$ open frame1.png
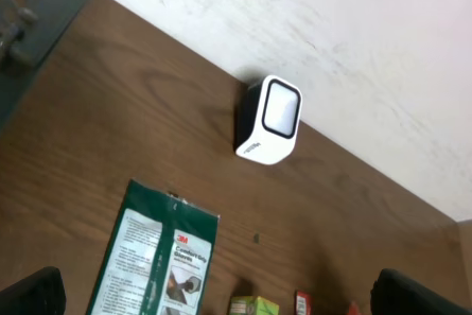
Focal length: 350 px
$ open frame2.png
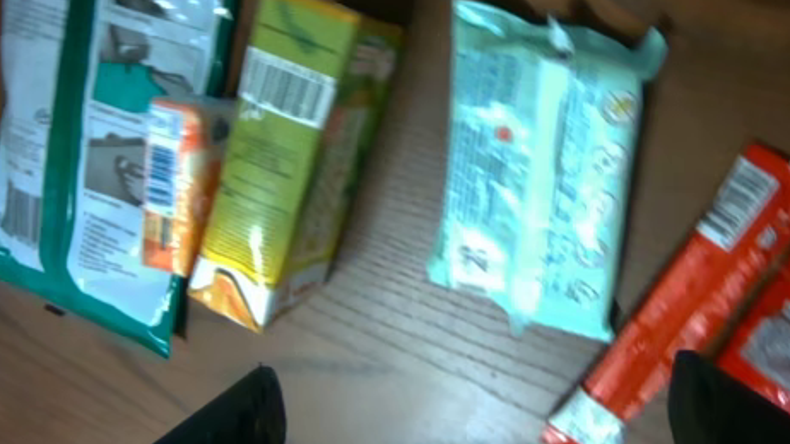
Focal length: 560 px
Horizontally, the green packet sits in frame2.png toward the right.
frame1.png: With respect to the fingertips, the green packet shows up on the left side of the frame.
